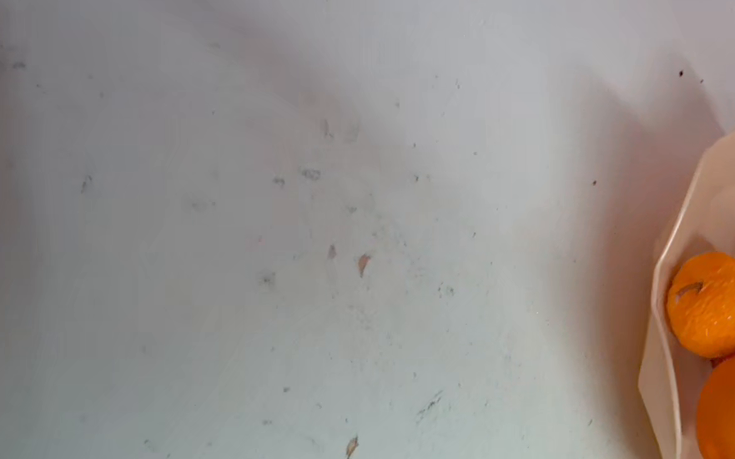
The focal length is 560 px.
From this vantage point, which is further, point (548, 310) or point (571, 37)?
point (571, 37)

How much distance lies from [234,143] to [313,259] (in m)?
0.043

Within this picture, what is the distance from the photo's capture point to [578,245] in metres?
0.269

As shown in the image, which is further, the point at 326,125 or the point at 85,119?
the point at 326,125

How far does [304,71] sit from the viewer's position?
0.220m

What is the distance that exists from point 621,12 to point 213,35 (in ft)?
0.768

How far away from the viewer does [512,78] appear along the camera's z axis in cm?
26.7

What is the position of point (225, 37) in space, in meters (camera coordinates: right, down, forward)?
(-0.042, -0.057, 0.209)

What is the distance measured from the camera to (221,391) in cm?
18.8

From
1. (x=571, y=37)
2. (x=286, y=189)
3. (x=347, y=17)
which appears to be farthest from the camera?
(x=571, y=37)

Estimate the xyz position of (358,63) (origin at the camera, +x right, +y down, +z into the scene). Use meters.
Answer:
(-0.001, -0.058, 0.230)

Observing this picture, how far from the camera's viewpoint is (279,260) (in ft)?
0.668

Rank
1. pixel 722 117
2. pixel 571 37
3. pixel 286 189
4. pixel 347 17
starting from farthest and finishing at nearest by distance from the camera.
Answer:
pixel 722 117 > pixel 571 37 > pixel 347 17 > pixel 286 189

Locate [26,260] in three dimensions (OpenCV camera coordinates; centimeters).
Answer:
(-8.5, 0.9, 17.5)

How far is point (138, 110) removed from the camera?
0.194 meters

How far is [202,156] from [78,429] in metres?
0.081

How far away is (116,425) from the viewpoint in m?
0.175

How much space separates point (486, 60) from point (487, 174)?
51 millimetres

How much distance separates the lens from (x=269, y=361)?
0.643 ft

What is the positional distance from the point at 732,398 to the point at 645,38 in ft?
0.685

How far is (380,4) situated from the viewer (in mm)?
239

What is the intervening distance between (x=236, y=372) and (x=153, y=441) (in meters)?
0.028

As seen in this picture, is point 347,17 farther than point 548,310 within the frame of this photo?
No
